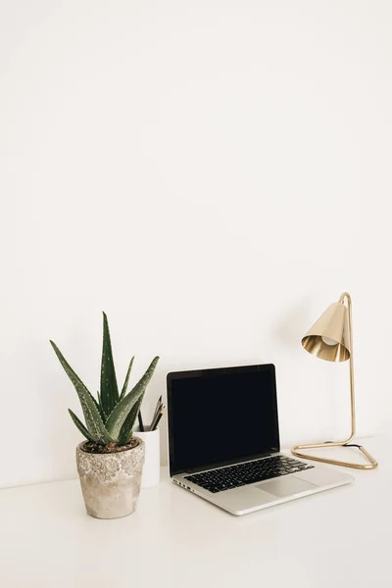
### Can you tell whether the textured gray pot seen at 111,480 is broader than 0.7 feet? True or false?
false

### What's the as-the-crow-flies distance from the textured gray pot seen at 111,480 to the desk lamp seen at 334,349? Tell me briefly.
Best guess: 2.1 feet.

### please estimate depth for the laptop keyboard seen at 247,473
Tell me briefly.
Looks like 5.1 feet.

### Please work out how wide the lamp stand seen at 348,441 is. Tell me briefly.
About 0.5 feet.

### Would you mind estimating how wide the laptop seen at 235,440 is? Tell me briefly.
Something like 1.0 feet.

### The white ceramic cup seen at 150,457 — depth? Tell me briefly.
Approximately 5.1 feet.

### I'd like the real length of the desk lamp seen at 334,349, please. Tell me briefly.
That's around 1.1 feet.

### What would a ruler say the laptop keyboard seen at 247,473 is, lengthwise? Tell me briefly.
That's around 0.8 feet.

